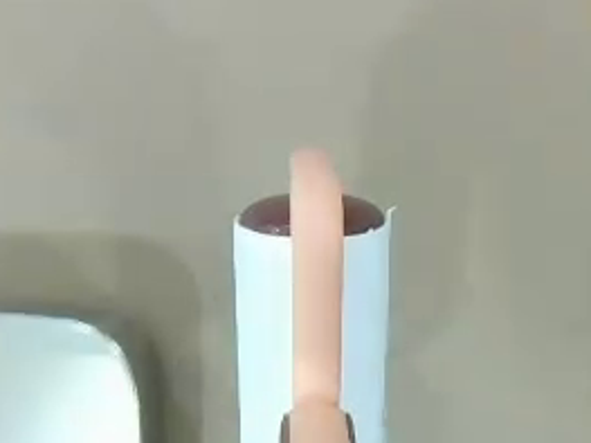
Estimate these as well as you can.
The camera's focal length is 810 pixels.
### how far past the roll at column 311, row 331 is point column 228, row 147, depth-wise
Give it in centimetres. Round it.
17 cm

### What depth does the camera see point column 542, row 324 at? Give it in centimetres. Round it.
34 cm

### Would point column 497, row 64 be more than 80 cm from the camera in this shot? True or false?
false

